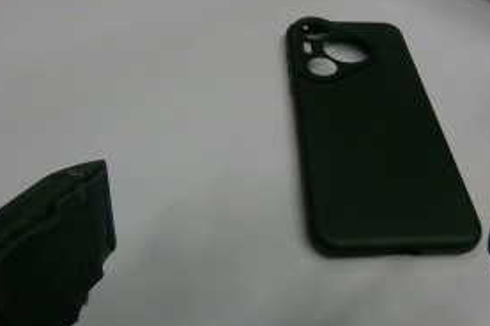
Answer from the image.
Width of the black matt rubbery phone case located at [388, 206] please. Answer in a sentence. -> The black matt rubbery phone case located at [388, 206] measures 3.0 inches across.
How far away from the viewer does the black matt rubbery phone case located at [388, 206] sit? Answer in a sentence. -> From the viewpoint of this photo, the black matt rubbery phone case located at [388, 206] is 6.7 inches away.
